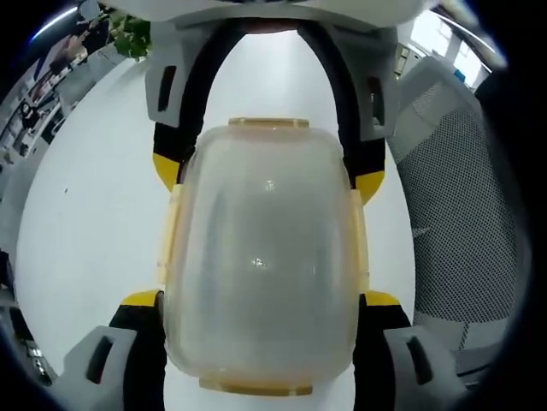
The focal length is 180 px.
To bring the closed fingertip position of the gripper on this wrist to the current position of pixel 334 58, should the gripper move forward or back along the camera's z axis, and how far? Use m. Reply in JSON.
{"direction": "back", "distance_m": 0.071}

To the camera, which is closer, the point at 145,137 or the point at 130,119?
the point at 145,137

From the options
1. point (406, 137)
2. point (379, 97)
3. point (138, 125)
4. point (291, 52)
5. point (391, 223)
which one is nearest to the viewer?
point (379, 97)

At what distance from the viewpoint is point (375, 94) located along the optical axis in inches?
2.39

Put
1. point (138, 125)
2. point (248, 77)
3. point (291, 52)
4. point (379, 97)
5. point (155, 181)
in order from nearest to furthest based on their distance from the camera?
point (379, 97), point (155, 181), point (138, 125), point (248, 77), point (291, 52)

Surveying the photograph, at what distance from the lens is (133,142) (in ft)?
0.74

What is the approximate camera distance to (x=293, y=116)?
23.2cm

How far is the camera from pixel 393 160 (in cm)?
20.6

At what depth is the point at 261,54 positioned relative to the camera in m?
0.34

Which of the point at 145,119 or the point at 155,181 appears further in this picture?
the point at 145,119

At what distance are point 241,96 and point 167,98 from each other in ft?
0.69

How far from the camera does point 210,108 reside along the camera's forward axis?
0.24 meters

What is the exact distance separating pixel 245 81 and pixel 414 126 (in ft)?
1.00

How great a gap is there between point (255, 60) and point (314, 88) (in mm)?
183

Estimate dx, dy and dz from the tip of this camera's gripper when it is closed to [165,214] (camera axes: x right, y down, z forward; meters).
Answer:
(-0.111, -0.044, 0.052)

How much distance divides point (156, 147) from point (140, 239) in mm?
122

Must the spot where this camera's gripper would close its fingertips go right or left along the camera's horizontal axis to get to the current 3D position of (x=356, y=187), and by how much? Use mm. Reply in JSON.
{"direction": "right", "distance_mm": 59}

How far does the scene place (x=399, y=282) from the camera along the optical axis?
0.471 ft

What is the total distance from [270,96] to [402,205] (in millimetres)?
250

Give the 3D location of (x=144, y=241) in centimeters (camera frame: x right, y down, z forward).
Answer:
(-13.8, 3.6, 16.4)

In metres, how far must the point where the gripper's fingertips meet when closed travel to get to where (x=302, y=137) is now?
0.13

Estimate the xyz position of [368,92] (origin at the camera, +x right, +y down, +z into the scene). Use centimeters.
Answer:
(4.5, -5.2, 6.0)

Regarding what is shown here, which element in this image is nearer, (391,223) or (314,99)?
(391,223)

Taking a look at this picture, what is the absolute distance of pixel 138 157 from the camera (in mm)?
211

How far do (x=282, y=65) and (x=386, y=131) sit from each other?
14.13 inches

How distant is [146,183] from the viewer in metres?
0.19

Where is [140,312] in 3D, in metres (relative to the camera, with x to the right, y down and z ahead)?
(-0.065, 0.053, 0.063)
